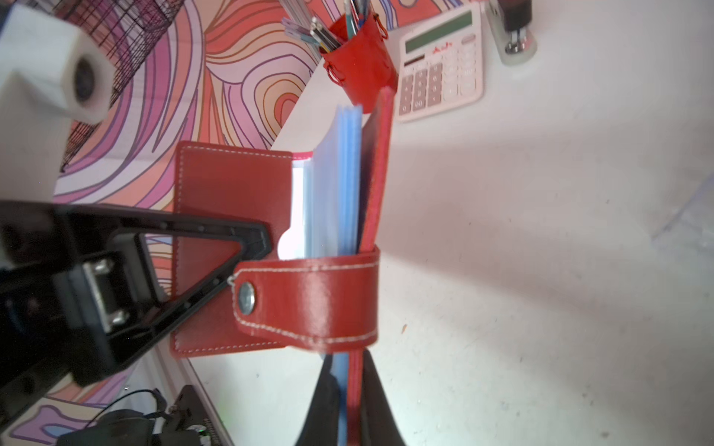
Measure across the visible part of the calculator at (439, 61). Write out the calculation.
Actual span ≈ 12.4 cm
Edges: (400, 63), (482, 60)
Span in pixels = sqrt((482 - 400)^2 + (63 - 60)^2) = 82 px
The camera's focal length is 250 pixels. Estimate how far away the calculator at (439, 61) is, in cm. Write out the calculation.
Depth = focal length * actual span / span in pixels = 250 * 12.4 / 82 = 37.8 cm
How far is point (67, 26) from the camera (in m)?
0.101
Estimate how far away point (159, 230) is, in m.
0.112
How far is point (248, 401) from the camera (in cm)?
32.6
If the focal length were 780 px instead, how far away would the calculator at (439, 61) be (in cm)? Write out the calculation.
Depth = focal length * actual span / span in pixels = 780 * 12.4 / 82 = 118.0 cm
